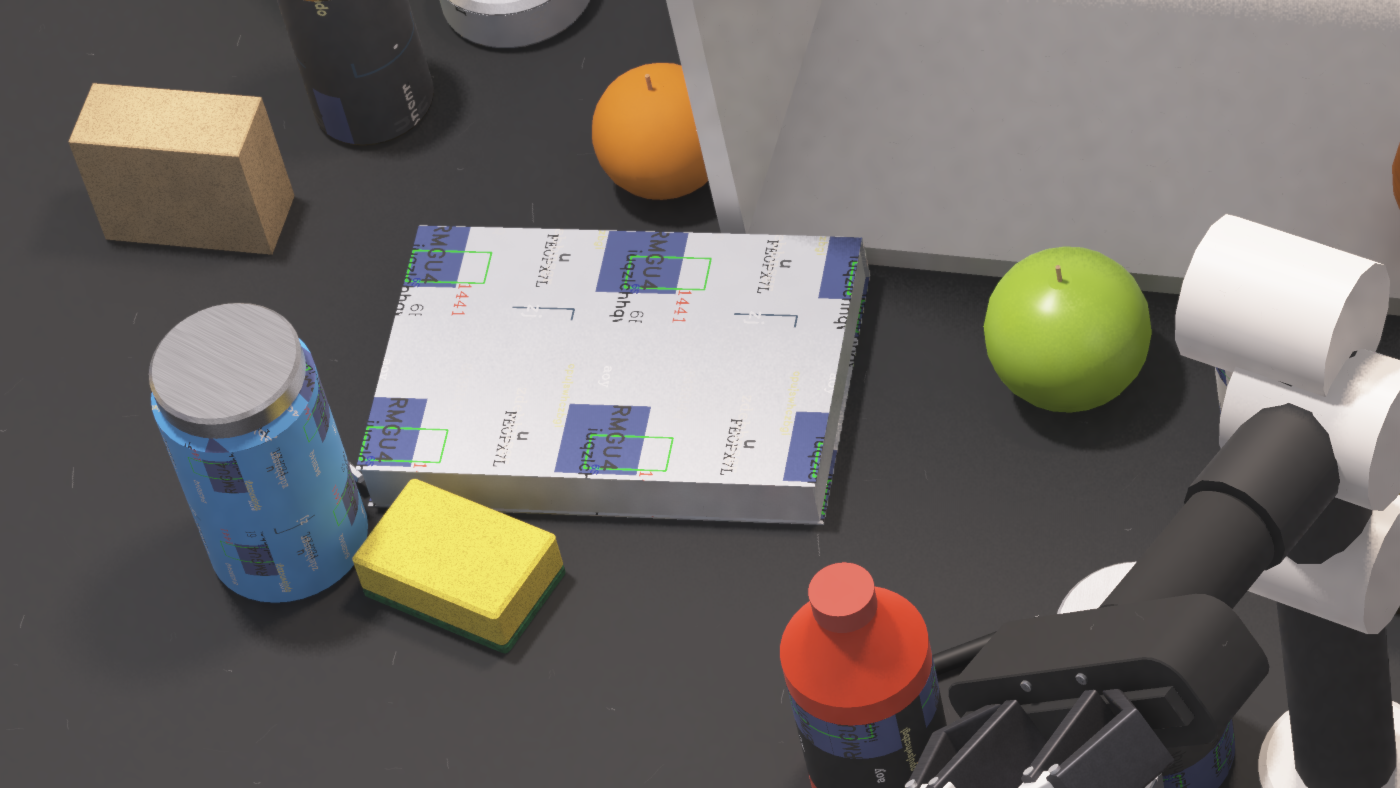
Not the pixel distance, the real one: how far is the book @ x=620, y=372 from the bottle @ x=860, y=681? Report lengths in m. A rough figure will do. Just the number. 0.3
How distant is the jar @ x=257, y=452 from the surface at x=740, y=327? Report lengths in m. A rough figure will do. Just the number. 0.3
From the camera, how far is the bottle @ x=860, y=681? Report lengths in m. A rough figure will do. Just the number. 2.3
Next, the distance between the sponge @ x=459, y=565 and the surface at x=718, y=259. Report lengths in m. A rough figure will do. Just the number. 0.2
